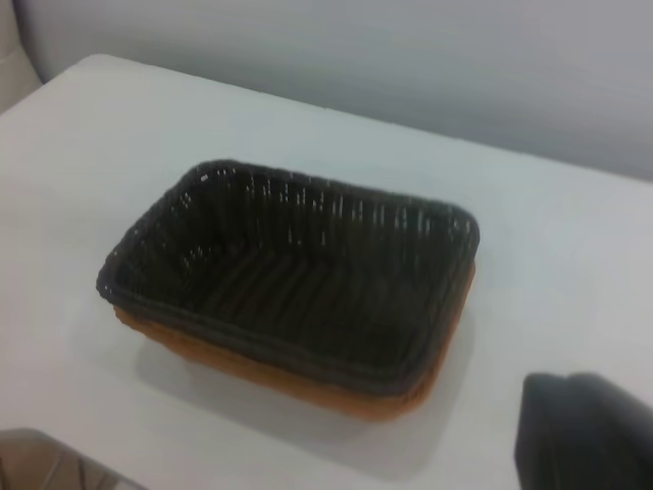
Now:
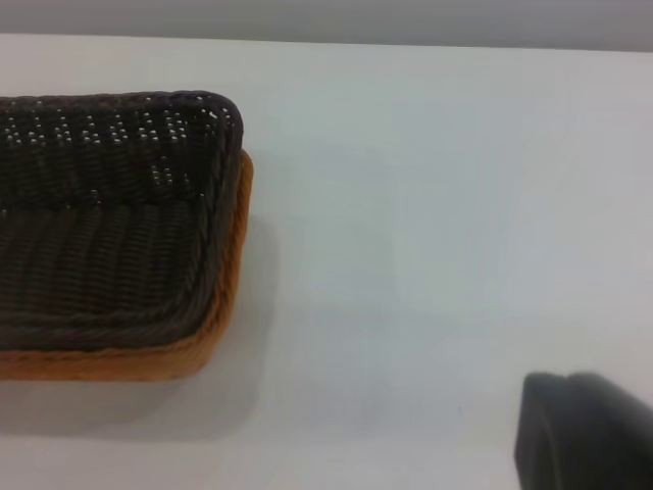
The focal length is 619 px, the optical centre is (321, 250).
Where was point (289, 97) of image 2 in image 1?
[519, 210]
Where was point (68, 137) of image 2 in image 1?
[339, 212]
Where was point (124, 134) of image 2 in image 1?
[382, 221]
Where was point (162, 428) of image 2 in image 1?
[352, 461]
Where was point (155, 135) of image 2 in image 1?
[405, 227]
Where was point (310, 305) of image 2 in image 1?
[496, 401]
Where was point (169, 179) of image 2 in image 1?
[404, 261]
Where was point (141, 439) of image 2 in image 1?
[335, 464]
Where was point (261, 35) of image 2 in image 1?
[506, 146]
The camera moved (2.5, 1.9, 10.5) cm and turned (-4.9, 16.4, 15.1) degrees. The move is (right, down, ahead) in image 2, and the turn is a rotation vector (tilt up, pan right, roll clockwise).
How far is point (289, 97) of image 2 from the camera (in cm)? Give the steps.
Match in image 1: (519, 210)
Lens distortion: small
Corrected for the turn = (519, 210) rotated by (4.9, -16.4, -15.1) degrees = (315, 134)
Parallax in y = 134 − 97 = 37 px
Pixels from centre = 134 − 250 = -116 px
Depth = (focal length × move down − pixels from centre × move ahead) / parallax = (619 × 1.9 − (-116) × 10.5) / 37 = (1176.1 − (-1218)) / 37 = 2394.1 / 37 = 64.7 cm
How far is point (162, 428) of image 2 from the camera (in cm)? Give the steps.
Match in image 1: (352, 461)
Lens distortion: small
Corrected for the turn = (352, 461) rotated by (4.9, -16.4, -15.1) degrees = (223, 414)
Parallax in x = 223 − 162 = 61 px
Pixels from centre = 223 − 321 = -98 px
Depth = (focal length × move right − pixels from centre × move ahead) / parallax = (619 × 2.5 − (-98) × 10.5) / 61 = (1547.5 − (-1029)) / 61 = 2576.5 / 61 = 42.2 cm
